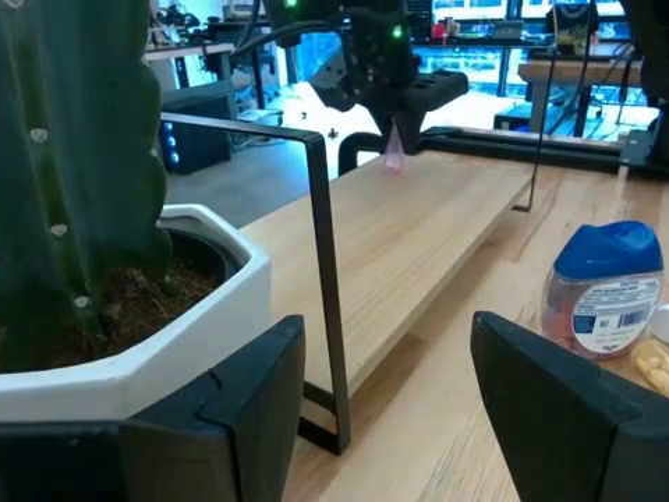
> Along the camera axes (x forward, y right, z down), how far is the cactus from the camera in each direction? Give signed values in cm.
(11.1, -7.9, -4.2)
